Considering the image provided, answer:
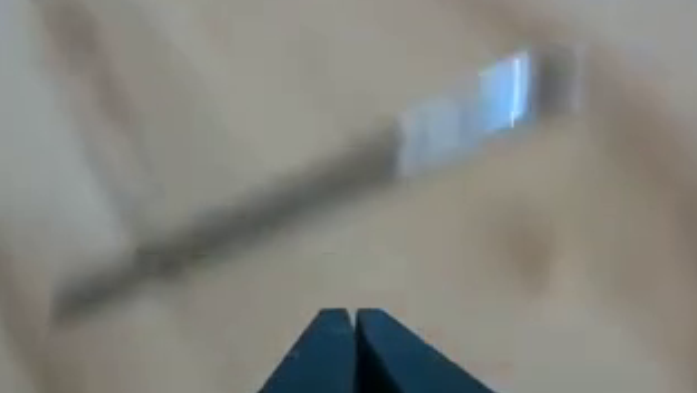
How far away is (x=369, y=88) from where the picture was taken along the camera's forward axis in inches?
8.42

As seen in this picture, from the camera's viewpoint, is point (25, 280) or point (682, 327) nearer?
point (682, 327)

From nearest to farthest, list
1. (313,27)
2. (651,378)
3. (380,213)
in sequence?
(651,378) < (380,213) < (313,27)

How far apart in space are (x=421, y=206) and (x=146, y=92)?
94 millimetres

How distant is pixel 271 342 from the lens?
0.603ft

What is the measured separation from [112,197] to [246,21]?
7.0cm

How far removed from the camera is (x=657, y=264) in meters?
0.181

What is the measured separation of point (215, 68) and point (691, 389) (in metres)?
0.156

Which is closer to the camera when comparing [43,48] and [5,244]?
[5,244]

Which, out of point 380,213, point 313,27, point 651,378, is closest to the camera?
point 651,378

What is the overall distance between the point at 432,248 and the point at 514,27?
7.3cm

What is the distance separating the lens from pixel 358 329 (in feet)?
0.316

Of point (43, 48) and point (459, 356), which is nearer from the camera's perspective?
point (459, 356)

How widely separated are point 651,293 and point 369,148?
80mm

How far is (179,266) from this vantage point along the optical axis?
0.196 metres

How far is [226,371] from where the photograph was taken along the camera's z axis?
0.597 feet

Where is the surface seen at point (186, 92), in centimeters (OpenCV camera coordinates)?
(-5.0, -3.2, 22.2)

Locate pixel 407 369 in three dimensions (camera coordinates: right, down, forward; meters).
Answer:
(0.007, 0.020, 0.083)

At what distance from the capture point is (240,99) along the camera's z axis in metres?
0.218

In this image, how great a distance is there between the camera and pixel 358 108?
0.694ft

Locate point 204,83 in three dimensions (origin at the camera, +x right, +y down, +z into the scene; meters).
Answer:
(-0.045, -0.035, 0.223)

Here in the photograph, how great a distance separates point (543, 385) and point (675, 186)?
0.203 feet

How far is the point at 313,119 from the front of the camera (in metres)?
0.212
